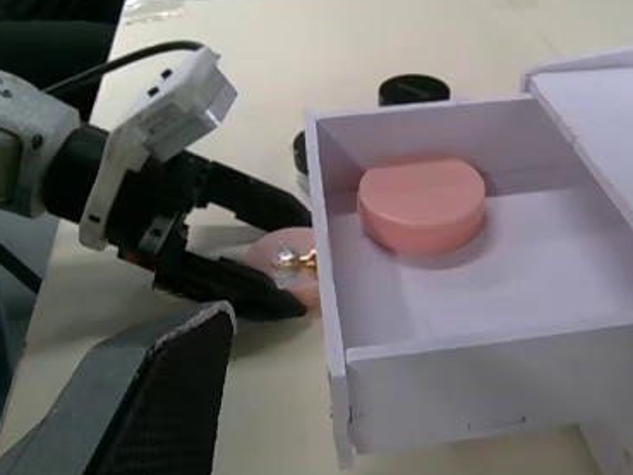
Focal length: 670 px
From where this photo was taken, how far away is the open drawer near (x=496, y=304)? Round it. 24 cm
From where this photo was taken, how far away is the pink sponge near (x=424, y=204)? Round it. 27 cm
From where this photo was taken, how far away is point (x=592, y=371)? Round it. 18 cm
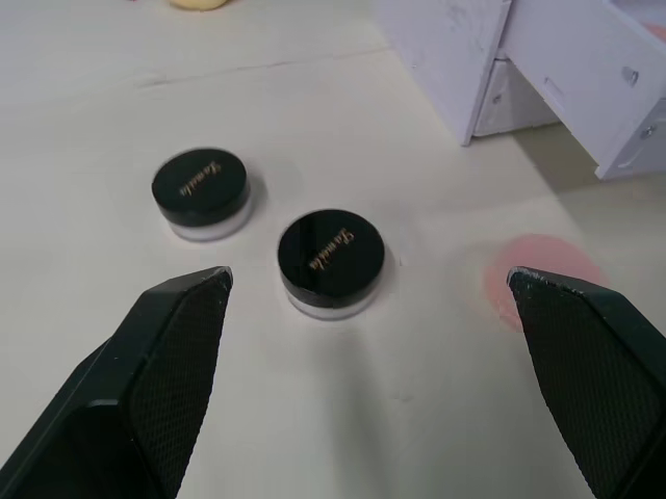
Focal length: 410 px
From where this photo was taken, how far away is point (x=352, y=235)? Round it. 22 cm
From where this photo was taken, how far away is the compacts near (x=331, y=259)? Round it. 21 cm
From where this photo was taken, how far away is point (x=622, y=356)? Round it. 6 cm
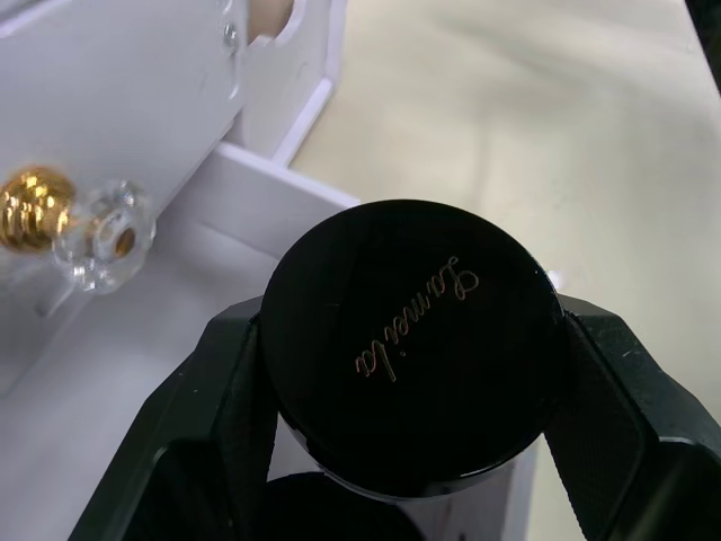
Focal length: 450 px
From where this photo was taken, how far away is the compact near (x=412, y=344)? Round it. 7 cm
From where this photo was taken, how far away is point (x=275, y=183)? Round it. 14 cm
From where this photo was taken, how far away is point (x=370, y=260)? Round it. 8 cm
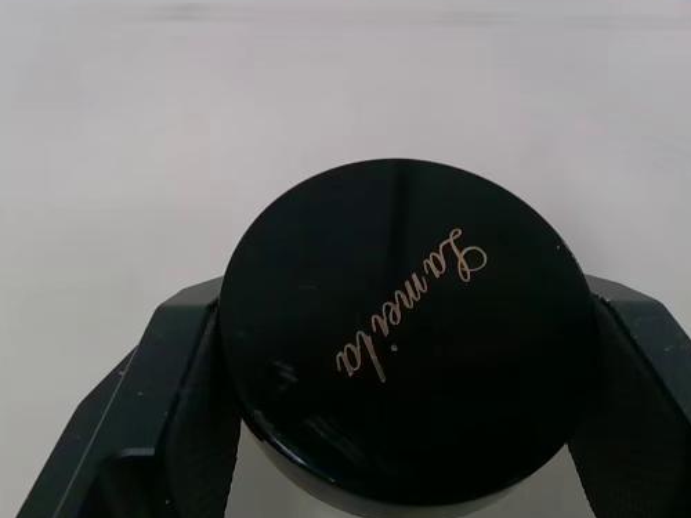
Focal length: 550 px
From where this photo was taken, how far away is the black-lidded compact near (x=406, y=354)? Round it. 7 cm
From where this photo was taken, how far away is point (x=543, y=292)? Round it. 7 cm
From where this photo was taken, how far away is point (x=538, y=305)? Round it. 7 cm
